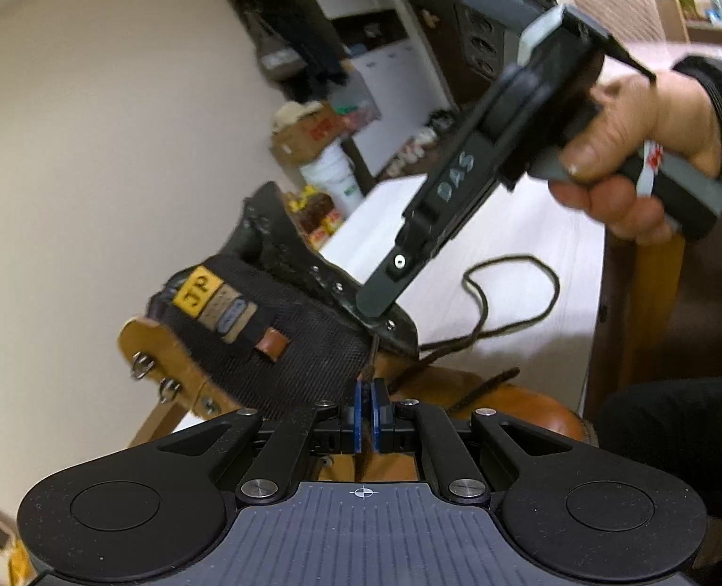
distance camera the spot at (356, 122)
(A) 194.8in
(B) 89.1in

(B)

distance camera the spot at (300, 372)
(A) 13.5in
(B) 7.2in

(B)

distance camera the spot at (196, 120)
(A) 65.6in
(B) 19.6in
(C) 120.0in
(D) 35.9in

(A)

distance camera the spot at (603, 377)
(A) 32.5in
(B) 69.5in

(A)

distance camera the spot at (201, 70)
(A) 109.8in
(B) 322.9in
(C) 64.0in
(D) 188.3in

(C)

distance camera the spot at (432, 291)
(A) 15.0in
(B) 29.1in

(A)

